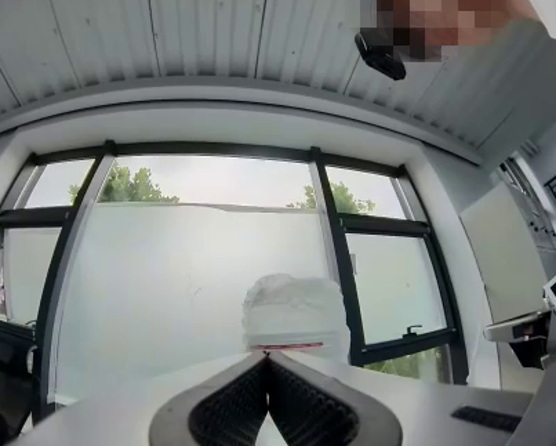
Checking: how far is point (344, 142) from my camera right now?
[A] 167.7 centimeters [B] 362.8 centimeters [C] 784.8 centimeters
A
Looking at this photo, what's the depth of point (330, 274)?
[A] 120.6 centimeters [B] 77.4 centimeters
A
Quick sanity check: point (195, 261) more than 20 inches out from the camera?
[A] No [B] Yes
B
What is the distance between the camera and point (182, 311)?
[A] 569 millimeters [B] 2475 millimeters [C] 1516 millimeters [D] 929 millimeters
D
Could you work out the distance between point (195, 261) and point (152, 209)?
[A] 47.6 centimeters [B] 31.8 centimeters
A
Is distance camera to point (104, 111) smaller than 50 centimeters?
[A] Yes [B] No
B
